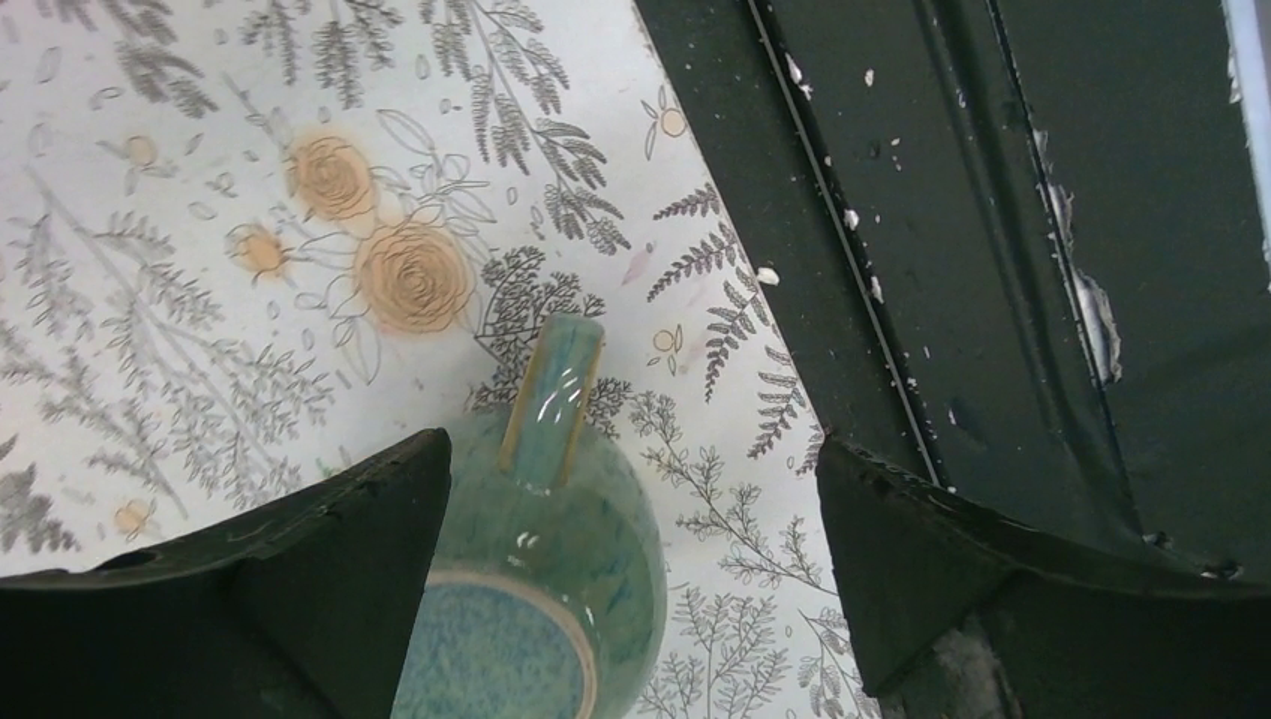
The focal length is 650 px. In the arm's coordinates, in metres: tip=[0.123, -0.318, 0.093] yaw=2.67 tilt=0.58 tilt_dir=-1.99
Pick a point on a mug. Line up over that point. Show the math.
Mug: at (562, 525)
Where the gripper would land: (641, 349)
Offset right in the picture ≈ -0.019 m
Offset up in the picture ≈ -0.029 m
Picture right, in the arm's axes = (cos(yaw), sin(yaw)) = (cos(2.67), sin(2.67)) = (-0.891, 0.454)
Picture up, in the arm's axes = (-sin(yaw), cos(yaw)) = (-0.454, -0.891)
Move = offset right × picture right + offset up × picture up = -0.019 × (-0.891, 0.454) + (-0.029) × (-0.454, -0.891) = (0.030, 0.017) m
New position = tip + move = (0.123, -0.318) + (0.030, 0.017) = (0.153, -0.301) m
Length of the move = √(0.030² + 0.017²) = 0.034 m
Lined up before the move (within 0.02 m)? 0.034 ≥ 0.02, so no
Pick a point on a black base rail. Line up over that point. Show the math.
Black base rail: at (959, 270)
Where the gripper would land: (641, 349)
Offset right in the picture ≈ 0.108 m
Offset up in the picture ≈ 0.029 m
Picture right, in the arm's axes = (cos(yaw), sin(yaw)) = (cos(2.67), sin(2.67)) = (-0.891, 0.454)
Picture up, in the arm's axes = (-sin(yaw), cos(yaw)) = (-0.454, -0.891)
Move = offset right × picture right + offset up × picture up = 0.108 × (-0.891, 0.454) + 0.029 × (-0.454, -0.891) = (-0.109, 0.023) m
New position = tip + move = (0.123, -0.318) + (-0.109, 0.023) = (0.014, -0.295) m
Length of the move = √((-0.109)² + 0.023²) = 0.111 m
Lined up before the move (within 0.02 m)? 0.111 ≥ 0.02, so no
